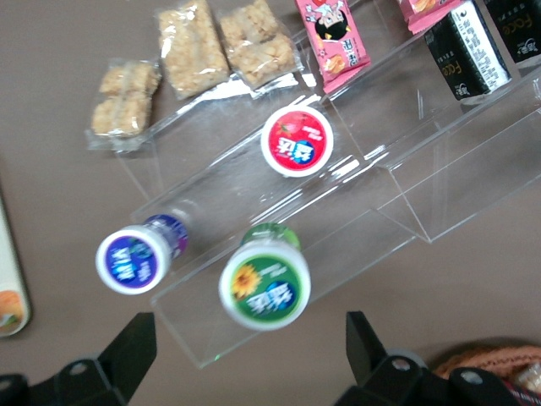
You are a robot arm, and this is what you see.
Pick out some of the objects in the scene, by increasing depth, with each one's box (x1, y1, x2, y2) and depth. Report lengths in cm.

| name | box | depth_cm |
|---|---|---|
| black snack packet | [424, 1, 511, 100] | 26.1 |
| pink snack packet | [296, 0, 370, 94] | 33.3 |
| packaged rice cracker | [220, 0, 302, 91] | 35.4 |
| packaged rice cracker | [157, 0, 230, 100] | 37.2 |
| packaged rice cracker | [85, 58, 161, 151] | 37.5 |
| brown woven basket | [434, 346, 541, 381] | 38.8 |
| clear acrylic display tray | [118, 0, 541, 367] | 41.2 |

